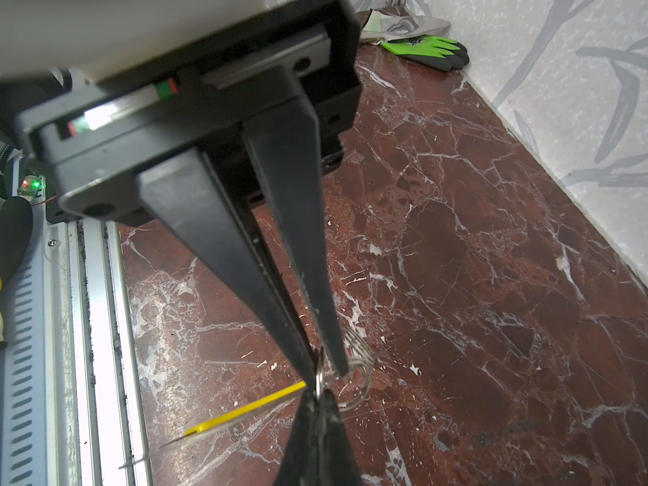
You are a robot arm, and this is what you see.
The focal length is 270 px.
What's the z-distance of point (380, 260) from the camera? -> Approximately 0.403 metres.
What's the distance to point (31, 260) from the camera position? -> 0.342 metres.
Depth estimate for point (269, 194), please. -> 0.076 metres from the camera.
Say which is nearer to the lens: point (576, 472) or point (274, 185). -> Point (274, 185), it seems.
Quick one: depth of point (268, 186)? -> It's 0.075 metres away.
